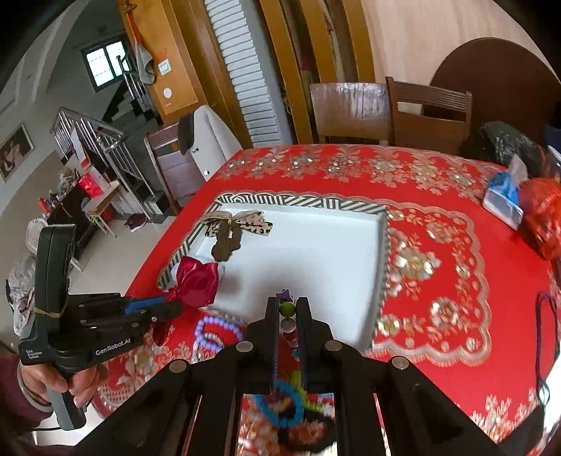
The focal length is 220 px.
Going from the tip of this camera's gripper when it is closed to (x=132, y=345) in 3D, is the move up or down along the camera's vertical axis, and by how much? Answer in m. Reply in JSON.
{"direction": "down", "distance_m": 0.040}

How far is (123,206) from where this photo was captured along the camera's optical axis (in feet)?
7.27

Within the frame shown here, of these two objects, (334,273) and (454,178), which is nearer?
(334,273)

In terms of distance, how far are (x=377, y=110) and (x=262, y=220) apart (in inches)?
30.48

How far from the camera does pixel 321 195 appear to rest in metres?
0.41

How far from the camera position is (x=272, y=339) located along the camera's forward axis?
0.09m

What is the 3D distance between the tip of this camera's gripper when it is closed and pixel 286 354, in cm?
14.4

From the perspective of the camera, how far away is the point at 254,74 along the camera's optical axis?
793 millimetres

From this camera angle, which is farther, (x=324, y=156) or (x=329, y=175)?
(x=324, y=156)

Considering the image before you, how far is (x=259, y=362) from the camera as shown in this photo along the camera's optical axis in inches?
3.04

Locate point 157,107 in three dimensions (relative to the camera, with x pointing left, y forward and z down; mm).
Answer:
(750, 929, -852)

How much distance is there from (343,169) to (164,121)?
46.72 inches

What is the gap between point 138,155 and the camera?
1.73 m

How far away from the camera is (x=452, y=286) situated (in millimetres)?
236

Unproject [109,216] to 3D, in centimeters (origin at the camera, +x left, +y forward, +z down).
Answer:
(248.8, 234.6, -47.3)

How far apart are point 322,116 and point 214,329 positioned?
37.95 inches

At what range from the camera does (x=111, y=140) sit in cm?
135.0

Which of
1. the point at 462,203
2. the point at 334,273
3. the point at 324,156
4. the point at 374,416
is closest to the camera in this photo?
the point at 374,416

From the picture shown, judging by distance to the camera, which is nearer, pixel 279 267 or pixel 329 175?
pixel 279 267

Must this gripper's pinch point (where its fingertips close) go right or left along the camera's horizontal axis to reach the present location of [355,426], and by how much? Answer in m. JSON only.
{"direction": "right", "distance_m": 0.019}

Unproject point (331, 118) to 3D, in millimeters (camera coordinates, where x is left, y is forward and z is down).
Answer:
(-221, 841, -596)

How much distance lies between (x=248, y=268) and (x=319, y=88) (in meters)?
0.88

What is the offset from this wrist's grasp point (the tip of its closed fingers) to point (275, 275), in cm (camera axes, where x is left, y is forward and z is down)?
(1.3, 18.7, 0.2)

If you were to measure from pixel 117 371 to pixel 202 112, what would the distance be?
3.026ft

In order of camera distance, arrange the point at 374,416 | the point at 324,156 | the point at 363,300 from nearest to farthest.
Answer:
1. the point at 374,416
2. the point at 363,300
3. the point at 324,156

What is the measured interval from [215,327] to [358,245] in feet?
0.79

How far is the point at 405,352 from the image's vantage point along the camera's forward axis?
0.20 meters
